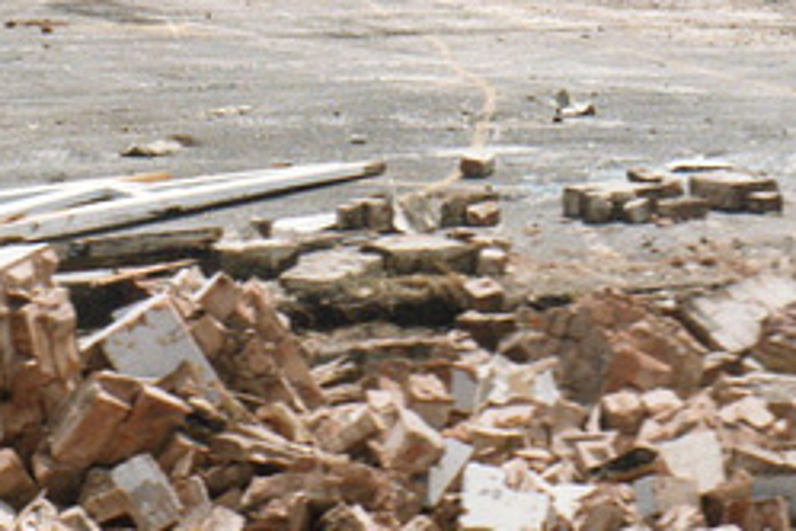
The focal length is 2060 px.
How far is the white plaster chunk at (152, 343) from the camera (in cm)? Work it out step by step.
Edge pixels: (145, 299), (202, 393)
Actual size ~ 29.6 cm
Apparent size = sqrt((202 - 145)**2 + (393 - 299)**2) = 110 px
Distance = focal length * actual size / apparent size = 2060 * 29.6 / 110 = 554.3 cm
